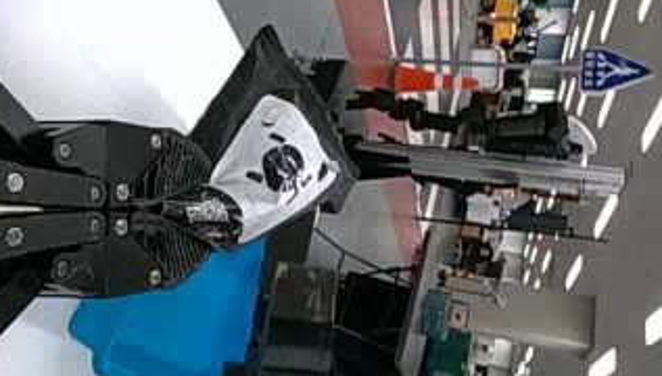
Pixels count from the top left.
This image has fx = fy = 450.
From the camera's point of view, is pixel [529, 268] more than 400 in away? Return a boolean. false
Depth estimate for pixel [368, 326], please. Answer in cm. Pixel [368, 326] sits about 290.3 cm away.
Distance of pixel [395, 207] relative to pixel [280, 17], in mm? 3060 mm or so.
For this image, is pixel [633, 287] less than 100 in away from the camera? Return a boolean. false
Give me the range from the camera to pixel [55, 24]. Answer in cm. Depth: 37.6 cm.
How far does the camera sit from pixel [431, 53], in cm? It's about 532.9 cm away.
